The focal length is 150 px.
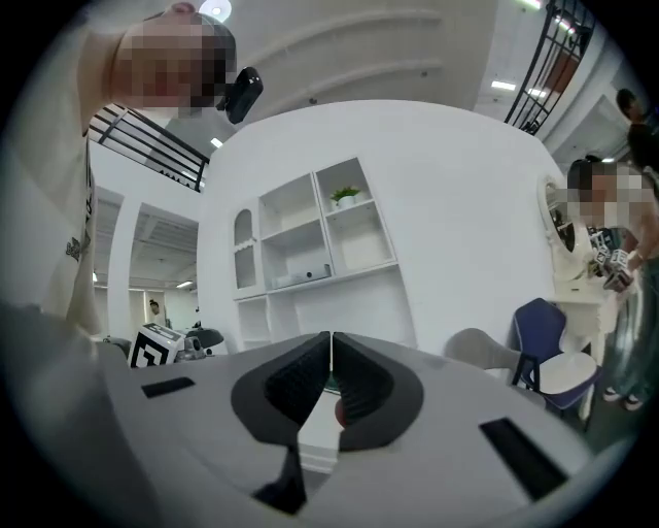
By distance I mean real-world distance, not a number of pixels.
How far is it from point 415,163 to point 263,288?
129.6cm

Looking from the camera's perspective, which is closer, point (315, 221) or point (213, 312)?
point (315, 221)

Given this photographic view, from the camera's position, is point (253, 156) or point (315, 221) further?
point (253, 156)

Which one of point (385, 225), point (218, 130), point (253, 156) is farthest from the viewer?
point (218, 130)

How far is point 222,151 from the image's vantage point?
1.811m

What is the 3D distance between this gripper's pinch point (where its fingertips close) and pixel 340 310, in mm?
879

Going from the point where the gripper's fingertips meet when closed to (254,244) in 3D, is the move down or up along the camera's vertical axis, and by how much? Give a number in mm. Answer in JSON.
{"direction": "up", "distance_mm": 137}

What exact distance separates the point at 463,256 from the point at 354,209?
2.314ft

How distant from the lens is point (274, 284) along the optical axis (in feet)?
2.706

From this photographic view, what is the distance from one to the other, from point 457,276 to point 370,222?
2.051 ft

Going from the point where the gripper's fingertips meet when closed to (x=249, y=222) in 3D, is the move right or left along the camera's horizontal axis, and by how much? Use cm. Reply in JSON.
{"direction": "left", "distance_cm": 55.0}

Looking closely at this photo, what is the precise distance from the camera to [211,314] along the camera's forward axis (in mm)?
1312

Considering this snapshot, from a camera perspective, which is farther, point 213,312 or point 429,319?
point 213,312

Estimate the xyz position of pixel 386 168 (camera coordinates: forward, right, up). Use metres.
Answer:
(0.984, 0.382, 0.637)

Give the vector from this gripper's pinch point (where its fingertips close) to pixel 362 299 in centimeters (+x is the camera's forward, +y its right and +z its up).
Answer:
(80.4, 18.9, -19.4)

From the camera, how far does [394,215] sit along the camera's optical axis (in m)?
0.925

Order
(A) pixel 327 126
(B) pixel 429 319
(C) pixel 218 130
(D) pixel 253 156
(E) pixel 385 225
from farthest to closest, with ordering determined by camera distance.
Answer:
1. (C) pixel 218 130
2. (D) pixel 253 156
3. (A) pixel 327 126
4. (B) pixel 429 319
5. (E) pixel 385 225

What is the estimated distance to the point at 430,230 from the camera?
84.6 centimetres

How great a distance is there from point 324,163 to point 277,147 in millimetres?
666

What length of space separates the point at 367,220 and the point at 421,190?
0.429 meters

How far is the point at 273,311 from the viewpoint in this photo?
0.832 m

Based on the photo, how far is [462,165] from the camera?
0.821 m

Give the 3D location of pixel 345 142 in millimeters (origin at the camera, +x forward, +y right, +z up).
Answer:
(1121, 105, 962)

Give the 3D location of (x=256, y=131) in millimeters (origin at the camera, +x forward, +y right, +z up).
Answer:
(1593, -1000, 1672)

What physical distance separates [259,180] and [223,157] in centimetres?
120.3

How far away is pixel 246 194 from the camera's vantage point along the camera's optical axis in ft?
4.494

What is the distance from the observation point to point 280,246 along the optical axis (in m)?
1.074
